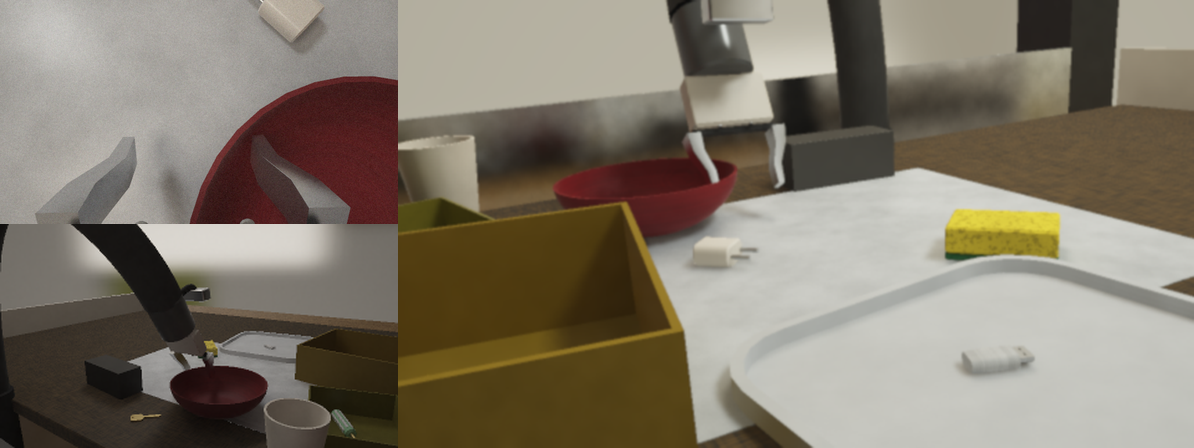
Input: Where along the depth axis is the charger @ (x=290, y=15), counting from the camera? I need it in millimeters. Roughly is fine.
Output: 190 millimeters
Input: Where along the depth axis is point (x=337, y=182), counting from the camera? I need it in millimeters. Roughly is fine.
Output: 192 millimeters
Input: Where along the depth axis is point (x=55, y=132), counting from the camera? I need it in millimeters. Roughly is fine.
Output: 191 millimeters
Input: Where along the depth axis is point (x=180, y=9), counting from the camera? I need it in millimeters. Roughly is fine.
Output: 207 millimeters
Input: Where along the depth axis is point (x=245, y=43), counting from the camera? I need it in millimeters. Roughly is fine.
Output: 206 millimeters
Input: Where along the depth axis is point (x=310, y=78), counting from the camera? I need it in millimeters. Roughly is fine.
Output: 205 millimeters
